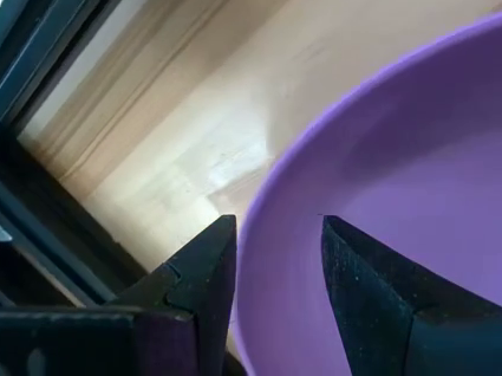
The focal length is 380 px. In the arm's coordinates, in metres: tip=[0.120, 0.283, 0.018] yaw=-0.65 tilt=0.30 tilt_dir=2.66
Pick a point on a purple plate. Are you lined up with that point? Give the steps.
Purple plate: at (463, 157)
Going straight down, the gripper lands at: (292, 214)
Gap right in the picture ≈ 0.047 m
Gap up in the picture ≈ 0.019 m
Picture right, in the arm's axes = (cos(yaw), sin(yaw)) = (cos(-0.65), sin(-0.65)) = (0.796, -0.605)
Picture up, in the arm's axes = (-sin(yaw), cos(yaw)) = (0.605, 0.796)
Move = gap right · picture right + gap up · picture up = 0.047 · (0.796, -0.605) + 0.019 · (0.605, 0.796) = (0.049, -0.013) m
Target = tip + move = (0.120, 0.283) + (0.049, -0.013) = (0.169, 0.270) m
Length of the move = √(0.049² + (-0.013)²) = 0.051 m
Lined up (within 0.02 m)? 0.051 ≥ 0.02, so no
